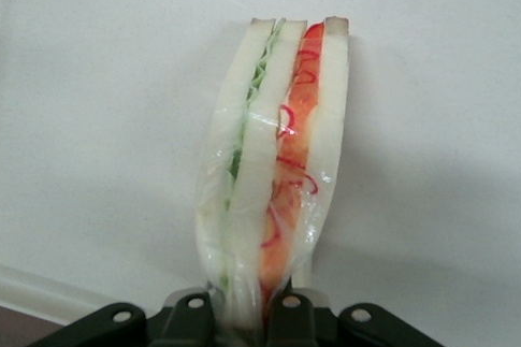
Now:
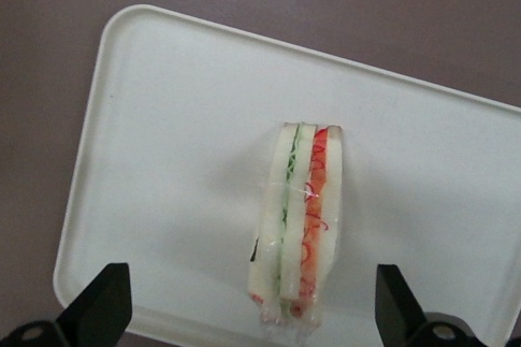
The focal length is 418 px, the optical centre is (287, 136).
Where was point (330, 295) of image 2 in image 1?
[334, 275]
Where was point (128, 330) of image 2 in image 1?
[42, 316]
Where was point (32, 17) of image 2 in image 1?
out of view
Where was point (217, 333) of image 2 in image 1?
hidden
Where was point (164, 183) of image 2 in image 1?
[87, 102]
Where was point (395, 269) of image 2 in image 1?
on the gripper
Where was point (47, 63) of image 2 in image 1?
out of view
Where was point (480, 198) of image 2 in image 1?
out of view
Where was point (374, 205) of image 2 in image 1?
[403, 136]
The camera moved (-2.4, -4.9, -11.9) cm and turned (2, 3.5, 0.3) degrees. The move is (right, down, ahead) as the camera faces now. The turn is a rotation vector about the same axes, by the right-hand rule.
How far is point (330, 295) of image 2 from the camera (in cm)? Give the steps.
Same point in image 1: (334, 275)
Lens distortion: small
Without the rotation = (334, 275) rotated by (-2, -3.5, -0.3) degrees = (309, 290)
Parallax in x = 309 - 330 = -21 px
Pixels from centre = 309 - 287 = 22 px
Depth = (focal length · move right - pixels from centre · move ahead) / parallax = (418 · (-2.4) - 22 · (-11.9)) / (-21) = (-1003.2 - (-261.8)) / (-21) = -741.4 / (-21) = 35.3 cm
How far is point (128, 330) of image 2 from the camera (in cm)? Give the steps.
Same point in image 1: (42, 316)
Lens distortion: small
Without the rotation = (42, 316) rotated by (-2, -3.5, -0.3) degrees = (3, 343)
Parallax in x = 3 - 128 = -125 px
Pixels from centre = 3 - 287 = -284 px
Depth = (focal length · move right - pixels from centre · move ahead) / parallax = (418 · (-2.4) - (-284) · (-11.9)) / (-125) = (-1003.2 - 3379.6) / (-125) = -4382.8 / (-125) = 35.1 cm
